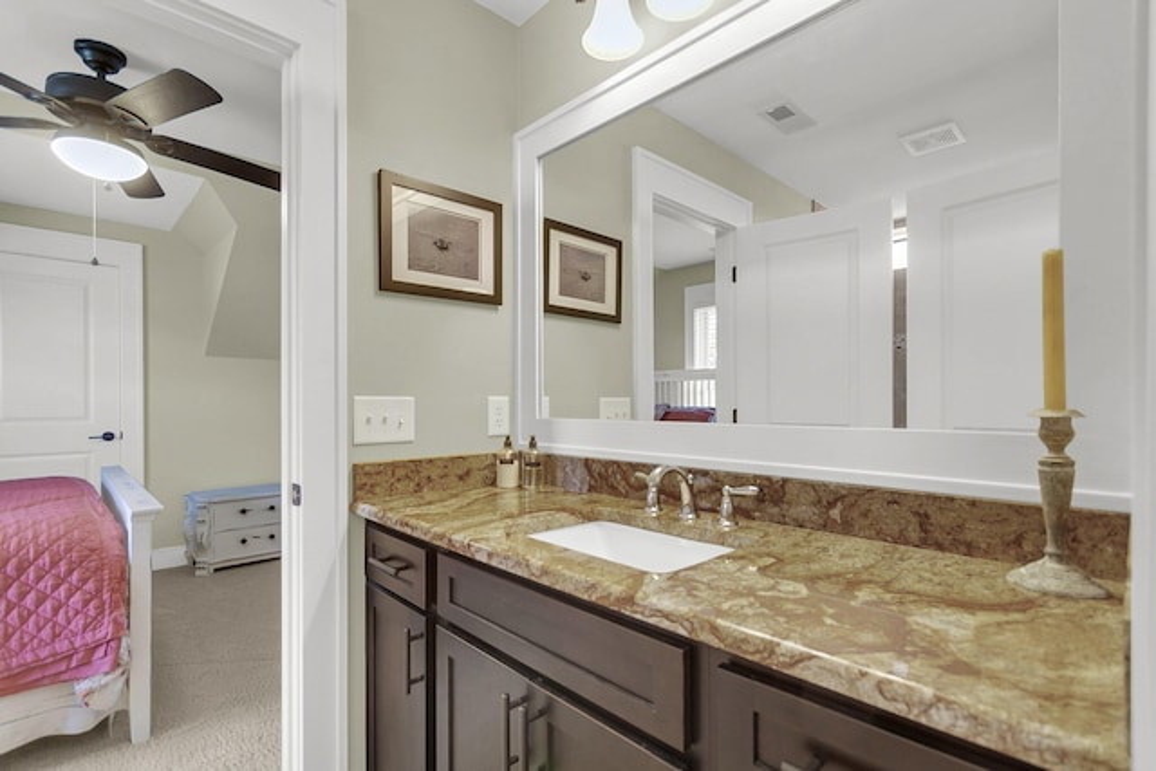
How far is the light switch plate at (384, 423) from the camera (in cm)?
153.5
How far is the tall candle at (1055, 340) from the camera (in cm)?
76.2
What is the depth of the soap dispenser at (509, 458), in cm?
171.3
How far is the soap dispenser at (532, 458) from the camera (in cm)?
170.5
